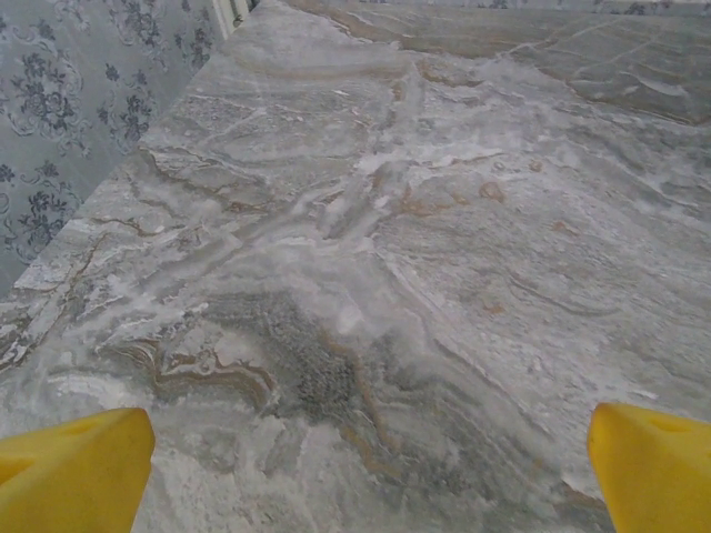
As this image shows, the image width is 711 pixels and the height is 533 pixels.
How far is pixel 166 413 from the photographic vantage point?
7.13 inches

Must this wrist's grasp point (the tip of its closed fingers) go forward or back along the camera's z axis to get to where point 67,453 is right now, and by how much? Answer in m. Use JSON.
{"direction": "back", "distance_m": 0.022}

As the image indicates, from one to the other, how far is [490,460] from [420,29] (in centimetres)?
33.0

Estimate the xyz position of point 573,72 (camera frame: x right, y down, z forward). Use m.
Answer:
(0.150, -0.137, 0.304)

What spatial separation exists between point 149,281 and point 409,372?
0.459 feet

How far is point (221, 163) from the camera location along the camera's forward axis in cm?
27.4

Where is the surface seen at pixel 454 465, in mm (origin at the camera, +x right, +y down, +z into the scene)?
(35, 74, 161)

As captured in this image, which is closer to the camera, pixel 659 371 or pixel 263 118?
pixel 659 371

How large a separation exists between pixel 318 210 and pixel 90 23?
233mm

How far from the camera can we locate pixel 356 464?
0.537 ft

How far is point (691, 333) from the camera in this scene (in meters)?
0.18

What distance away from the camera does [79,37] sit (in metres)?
0.30

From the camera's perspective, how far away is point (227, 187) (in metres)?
0.26

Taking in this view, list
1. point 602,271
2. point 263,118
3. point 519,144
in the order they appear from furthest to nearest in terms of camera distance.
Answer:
1. point 263,118
2. point 519,144
3. point 602,271

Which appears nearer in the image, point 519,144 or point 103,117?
point 519,144

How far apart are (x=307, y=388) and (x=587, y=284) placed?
136 millimetres

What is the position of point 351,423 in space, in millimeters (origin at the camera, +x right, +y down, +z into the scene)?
(-4, 62, 173)

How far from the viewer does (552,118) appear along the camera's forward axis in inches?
10.85

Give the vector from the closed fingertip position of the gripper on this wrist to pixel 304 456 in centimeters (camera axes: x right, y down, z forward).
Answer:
(-2.3, 3.8, 7.4)

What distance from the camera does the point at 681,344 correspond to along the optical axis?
0.18 m

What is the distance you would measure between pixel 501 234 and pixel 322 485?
0.14 m

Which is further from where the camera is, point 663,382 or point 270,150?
point 270,150

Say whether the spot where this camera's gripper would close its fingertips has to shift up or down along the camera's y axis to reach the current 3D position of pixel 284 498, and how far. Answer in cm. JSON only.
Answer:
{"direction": "down", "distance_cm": 5.0}

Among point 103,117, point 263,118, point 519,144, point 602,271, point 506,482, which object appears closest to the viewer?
point 506,482

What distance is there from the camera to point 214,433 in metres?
0.17

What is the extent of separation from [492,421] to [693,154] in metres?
0.20

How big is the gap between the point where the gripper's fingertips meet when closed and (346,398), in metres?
0.09
